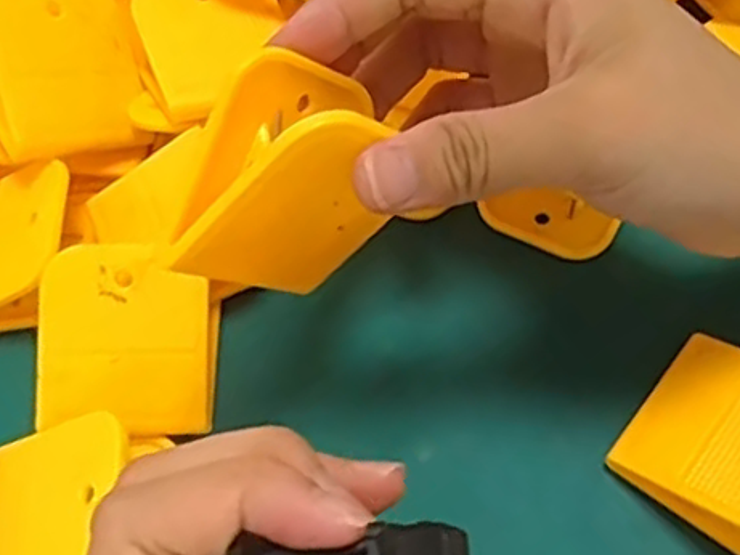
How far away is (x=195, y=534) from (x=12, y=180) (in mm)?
185

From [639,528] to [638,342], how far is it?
0.053 meters

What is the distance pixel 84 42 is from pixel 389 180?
0.159 meters

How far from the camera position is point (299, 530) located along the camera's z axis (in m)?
0.163

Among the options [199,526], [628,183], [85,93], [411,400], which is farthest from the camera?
[85,93]

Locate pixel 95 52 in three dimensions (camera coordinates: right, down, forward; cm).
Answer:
(-8.9, -7.4, 31.1)

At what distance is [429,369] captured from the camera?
0.274 meters

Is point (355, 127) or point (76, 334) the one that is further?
point (76, 334)

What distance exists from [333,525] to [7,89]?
19.2 centimetres

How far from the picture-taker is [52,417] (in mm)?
276

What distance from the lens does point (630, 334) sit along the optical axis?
0.874 ft

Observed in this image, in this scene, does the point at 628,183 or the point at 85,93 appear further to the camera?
the point at 85,93

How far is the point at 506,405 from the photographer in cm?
26.6

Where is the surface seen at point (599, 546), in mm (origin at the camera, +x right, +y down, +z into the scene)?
(63, 74, 250)

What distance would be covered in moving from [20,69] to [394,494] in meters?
0.187

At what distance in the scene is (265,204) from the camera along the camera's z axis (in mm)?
204

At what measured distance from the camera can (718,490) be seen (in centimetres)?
22.7

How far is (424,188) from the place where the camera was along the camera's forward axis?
0.660ft

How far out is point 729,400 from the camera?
24.3cm

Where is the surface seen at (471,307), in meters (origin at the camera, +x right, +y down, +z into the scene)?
(0.031, 0.009, 0.276)

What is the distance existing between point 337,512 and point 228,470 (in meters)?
0.020

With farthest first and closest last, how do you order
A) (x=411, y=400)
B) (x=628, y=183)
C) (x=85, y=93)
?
(x=85, y=93) → (x=411, y=400) → (x=628, y=183)

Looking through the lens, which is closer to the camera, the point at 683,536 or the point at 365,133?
the point at 365,133
